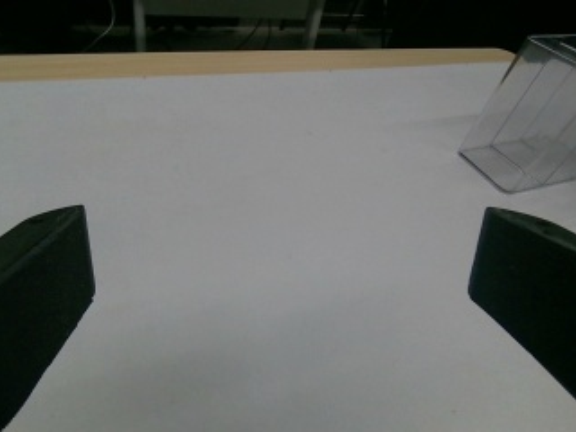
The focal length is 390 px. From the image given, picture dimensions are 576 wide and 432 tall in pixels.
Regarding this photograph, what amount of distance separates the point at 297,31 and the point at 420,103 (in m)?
1.91

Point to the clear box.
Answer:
(551, 112)

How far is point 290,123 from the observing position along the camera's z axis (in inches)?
13.59

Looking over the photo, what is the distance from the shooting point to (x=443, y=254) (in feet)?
0.87

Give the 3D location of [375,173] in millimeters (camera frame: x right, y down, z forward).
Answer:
(68, -34, 317)

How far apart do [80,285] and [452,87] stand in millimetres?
481

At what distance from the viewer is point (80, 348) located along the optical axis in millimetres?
172

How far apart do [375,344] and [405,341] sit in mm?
18

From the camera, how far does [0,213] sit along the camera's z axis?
21.4 cm

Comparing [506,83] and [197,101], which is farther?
[197,101]

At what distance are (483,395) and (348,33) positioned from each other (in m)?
2.36

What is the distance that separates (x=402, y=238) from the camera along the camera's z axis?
0.27m

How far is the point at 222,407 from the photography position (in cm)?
16.8

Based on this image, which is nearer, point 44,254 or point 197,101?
point 44,254

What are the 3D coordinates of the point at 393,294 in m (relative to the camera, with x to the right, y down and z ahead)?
(0.061, 0.046, 0.233)

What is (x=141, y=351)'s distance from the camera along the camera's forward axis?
177 millimetres

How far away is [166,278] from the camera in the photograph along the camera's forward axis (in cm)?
20.8
